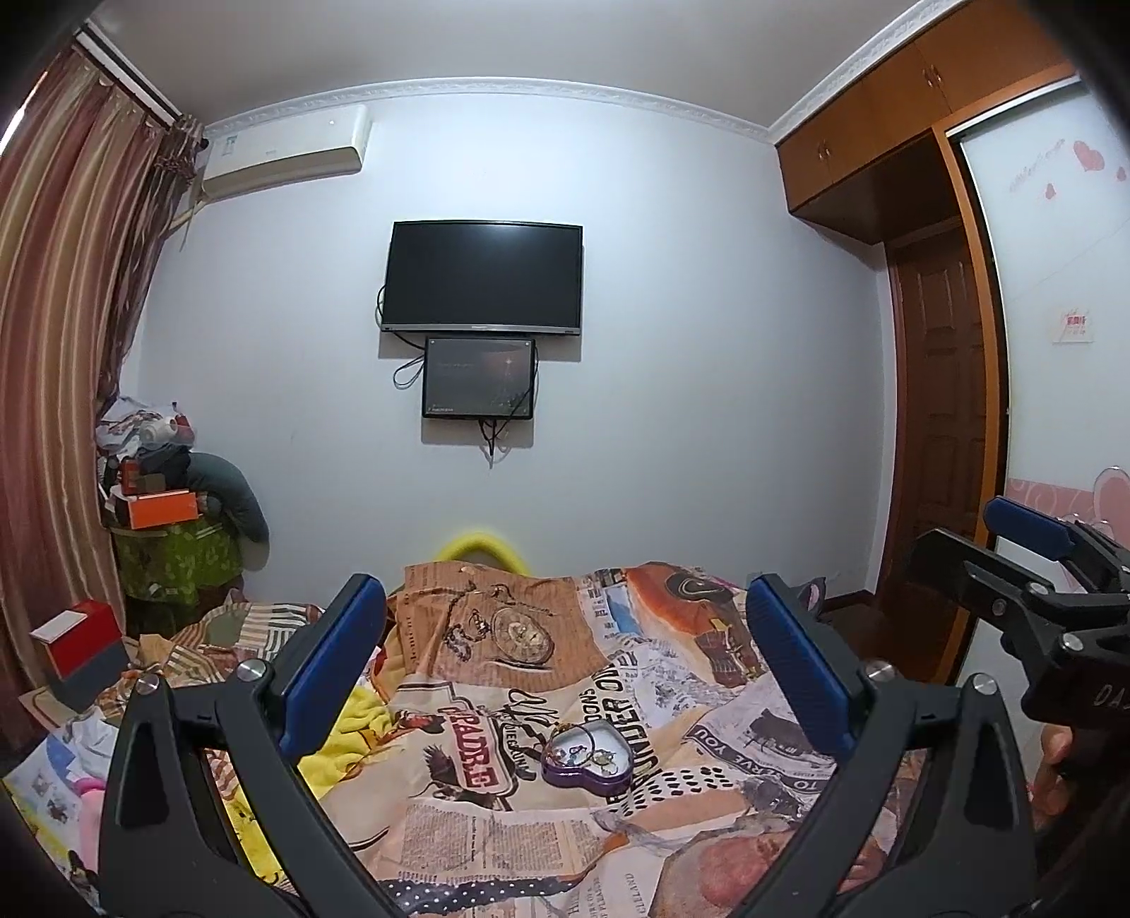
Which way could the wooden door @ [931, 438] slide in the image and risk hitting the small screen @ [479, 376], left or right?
left

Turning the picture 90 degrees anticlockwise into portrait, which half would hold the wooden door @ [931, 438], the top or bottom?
top

